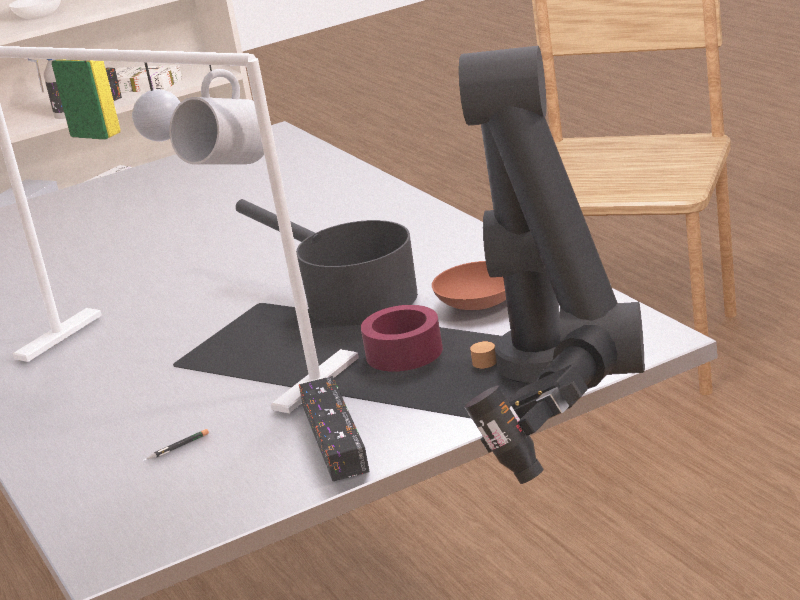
The box @ x=334, y=429 appears at a camera distance of 6 ft.
Of the point at x=484, y=186 and the cylinder @ x=483, y=355, the one nearer the lens is the cylinder @ x=483, y=355.
From the camera's viewpoint, the closer of the point at x=47, y=263 and the bowl @ x=469, y=287 is the bowl @ x=469, y=287.
The distance from the camera to the point at x=106, y=79 is 7 ft.
The scene depth at the point at x=599, y=240 is 14 ft.
